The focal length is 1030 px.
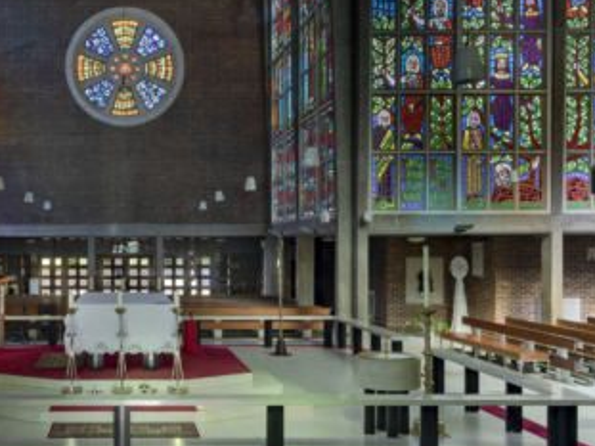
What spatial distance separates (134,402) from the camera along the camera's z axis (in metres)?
8.58

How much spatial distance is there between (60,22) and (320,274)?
915cm

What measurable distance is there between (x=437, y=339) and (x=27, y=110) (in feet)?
39.6

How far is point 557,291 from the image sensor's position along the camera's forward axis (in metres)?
19.1

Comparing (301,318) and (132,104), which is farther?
(132,104)

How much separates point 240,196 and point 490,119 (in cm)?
991

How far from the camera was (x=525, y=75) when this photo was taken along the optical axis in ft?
59.8

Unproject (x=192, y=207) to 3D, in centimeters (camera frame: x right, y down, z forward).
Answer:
(-270, -39, 2657)

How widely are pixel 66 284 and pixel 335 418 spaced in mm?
16656

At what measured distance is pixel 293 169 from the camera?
23.5 meters

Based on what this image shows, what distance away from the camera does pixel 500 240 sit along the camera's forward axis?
22.1 metres

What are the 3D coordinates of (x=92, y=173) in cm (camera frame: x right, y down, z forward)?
(-523, -124, 2609)

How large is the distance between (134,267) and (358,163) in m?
10.7

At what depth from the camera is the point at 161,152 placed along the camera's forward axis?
86.6ft

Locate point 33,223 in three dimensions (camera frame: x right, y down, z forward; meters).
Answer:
(-6.69, 0.05, 25.78)

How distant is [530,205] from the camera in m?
18.4

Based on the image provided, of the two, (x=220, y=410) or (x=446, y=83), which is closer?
(x=220, y=410)

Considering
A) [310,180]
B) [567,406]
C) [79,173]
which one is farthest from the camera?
[79,173]

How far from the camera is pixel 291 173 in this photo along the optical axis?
77.8 ft

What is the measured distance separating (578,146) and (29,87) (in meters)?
13.8

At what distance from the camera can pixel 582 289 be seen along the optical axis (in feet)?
72.9

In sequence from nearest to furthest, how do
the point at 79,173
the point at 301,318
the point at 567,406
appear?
the point at 567,406
the point at 301,318
the point at 79,173

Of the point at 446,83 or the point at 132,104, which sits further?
the point at 132,104
